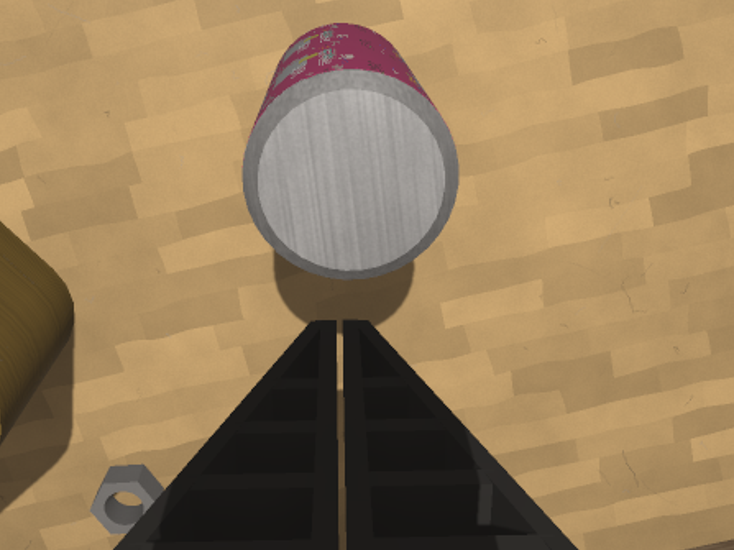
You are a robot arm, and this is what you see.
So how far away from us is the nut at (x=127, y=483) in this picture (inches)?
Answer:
The camera is 14.8 in from the nut at (x=127, y=483).
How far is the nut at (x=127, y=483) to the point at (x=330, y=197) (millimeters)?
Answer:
They're about 219 mm apart.
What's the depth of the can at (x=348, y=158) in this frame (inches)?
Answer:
8.1 in, roughly.
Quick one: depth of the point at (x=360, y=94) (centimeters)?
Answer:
Maybe 20.0 cm.
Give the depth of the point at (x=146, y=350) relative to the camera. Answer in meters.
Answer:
Roughly 0.368 m.
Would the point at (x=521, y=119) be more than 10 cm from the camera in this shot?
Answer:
yes
